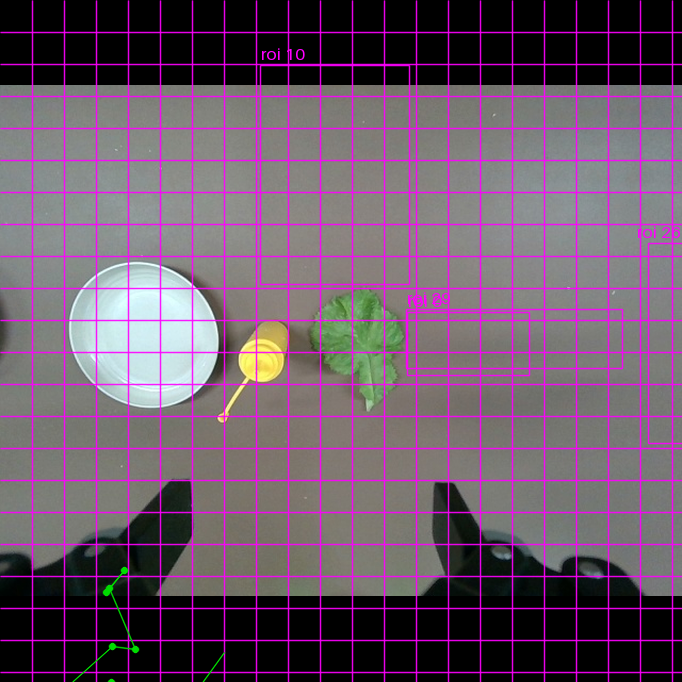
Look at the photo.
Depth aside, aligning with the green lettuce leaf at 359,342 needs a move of 36 millimetres right and 15 millimetres up.
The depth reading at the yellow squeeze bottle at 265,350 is 432 millimetres.
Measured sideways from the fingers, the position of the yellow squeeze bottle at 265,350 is 68 millimetres left.
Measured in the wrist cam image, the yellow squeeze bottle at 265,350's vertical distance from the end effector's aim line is 20 millimetres up.
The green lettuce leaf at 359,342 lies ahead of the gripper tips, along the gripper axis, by 389 millimetres.
